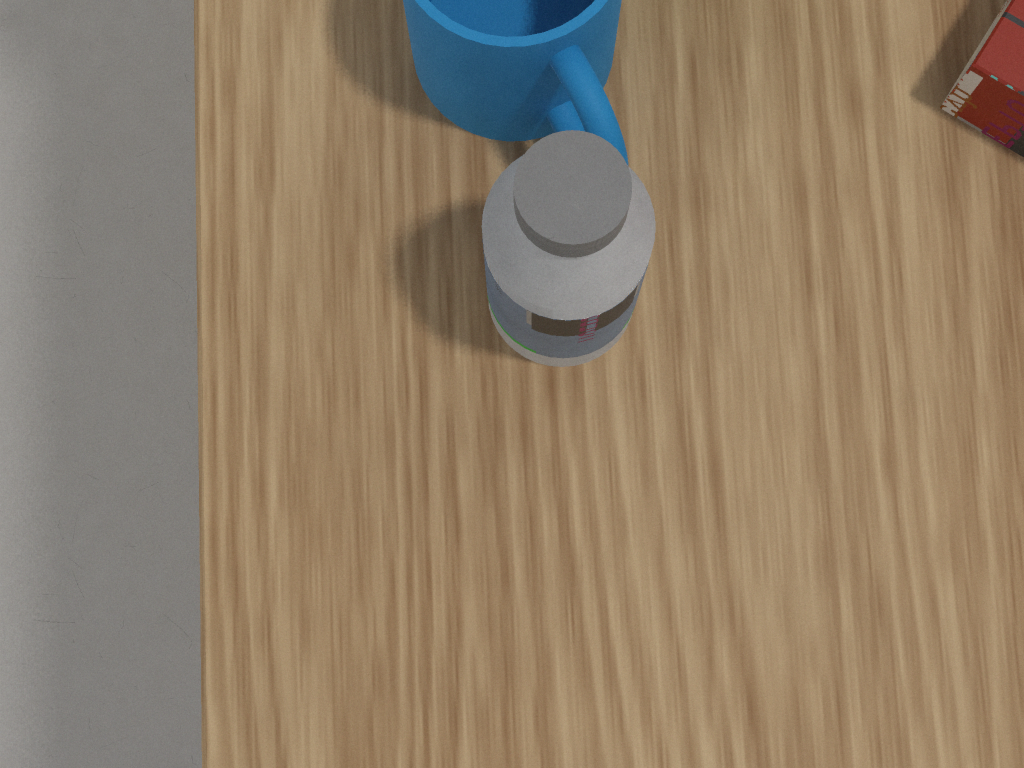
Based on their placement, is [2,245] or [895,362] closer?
[895,362]

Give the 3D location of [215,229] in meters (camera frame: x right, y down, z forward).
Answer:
(-0.097, -0.051, 0.521)

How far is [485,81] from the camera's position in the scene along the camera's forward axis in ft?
1.559

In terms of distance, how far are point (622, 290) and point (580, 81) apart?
0.215ft

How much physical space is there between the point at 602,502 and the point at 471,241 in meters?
0.095

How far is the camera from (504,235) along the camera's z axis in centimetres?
42.5

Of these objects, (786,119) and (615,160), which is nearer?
(615,160)

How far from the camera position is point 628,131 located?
527mm

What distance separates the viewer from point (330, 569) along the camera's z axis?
50.2 centimetres

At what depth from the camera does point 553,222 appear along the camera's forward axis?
1.312 feet

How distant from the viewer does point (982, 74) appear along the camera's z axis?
49.1 centimetres

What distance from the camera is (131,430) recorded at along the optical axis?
4.193 feet

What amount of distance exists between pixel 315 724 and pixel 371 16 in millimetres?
233

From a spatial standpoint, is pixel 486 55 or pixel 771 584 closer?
pixel 486 55

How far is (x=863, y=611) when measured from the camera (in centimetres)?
49.8

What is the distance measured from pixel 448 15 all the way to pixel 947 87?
0.550 ft

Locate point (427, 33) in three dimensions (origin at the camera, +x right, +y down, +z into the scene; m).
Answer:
(-0.025, -0.102, 0.465)

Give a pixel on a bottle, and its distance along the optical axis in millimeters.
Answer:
(566,248), 403 millimeters
